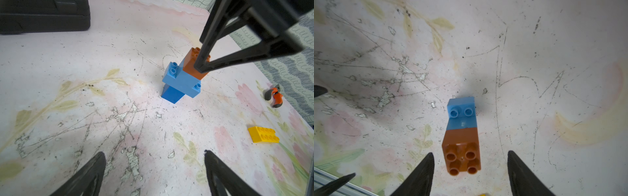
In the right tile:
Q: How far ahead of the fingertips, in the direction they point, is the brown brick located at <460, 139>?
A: 8 millimetres
